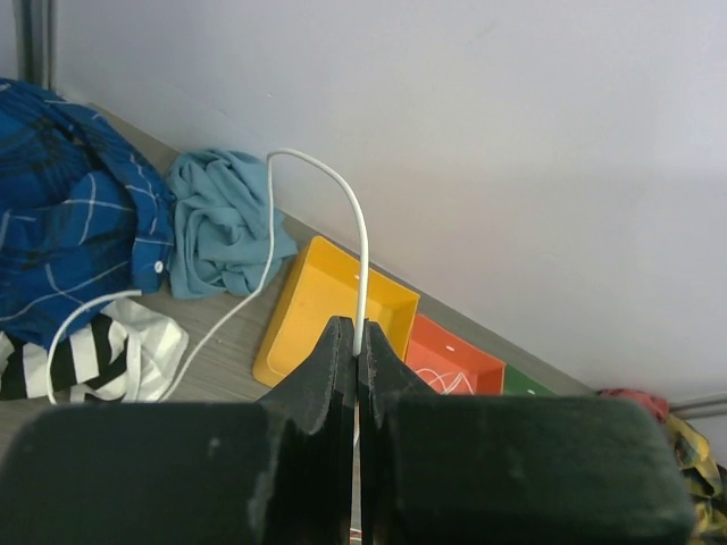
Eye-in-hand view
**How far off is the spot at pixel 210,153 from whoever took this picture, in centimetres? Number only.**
55.4

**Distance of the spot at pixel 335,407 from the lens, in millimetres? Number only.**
76

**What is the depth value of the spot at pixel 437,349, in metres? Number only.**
0.711

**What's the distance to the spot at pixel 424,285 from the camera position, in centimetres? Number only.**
75.6

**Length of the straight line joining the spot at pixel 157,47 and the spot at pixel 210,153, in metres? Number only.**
0.127

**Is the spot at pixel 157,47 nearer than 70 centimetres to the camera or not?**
yes

